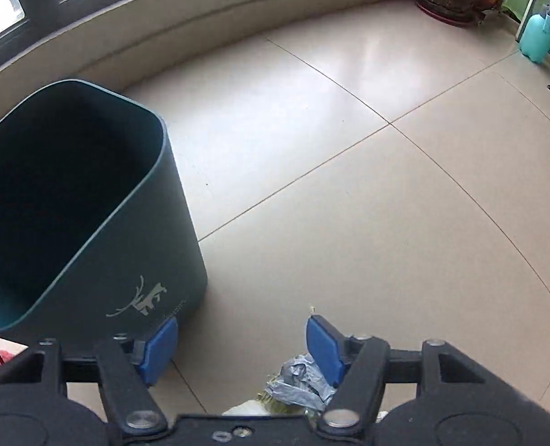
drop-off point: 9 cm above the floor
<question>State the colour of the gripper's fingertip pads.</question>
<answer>Blue</answer>
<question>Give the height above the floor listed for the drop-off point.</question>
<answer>The drop-off point is listed as 9 cm above the floor.</answer>
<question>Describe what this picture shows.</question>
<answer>A gripper with blue fingertips is over a tiled floor, with some crumpled silvery material near its fingers, a dark teal bin on the left, and part of a window behind it.</answer>
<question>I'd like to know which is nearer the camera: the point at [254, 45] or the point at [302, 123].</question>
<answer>Should be the point at [302, 123].</answer>
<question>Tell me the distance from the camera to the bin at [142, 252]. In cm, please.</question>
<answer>The camera is 25.8 centimeters from the bin at [142, 252].</answer>
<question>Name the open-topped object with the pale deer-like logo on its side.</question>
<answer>It is a bin.</answer>
